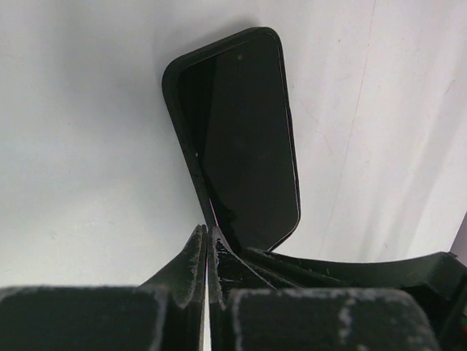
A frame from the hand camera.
The longest visible dimension of the black phone is 134 millimeters.
Seen from the camera, the phone case lies at a depth of 153 millimeters.
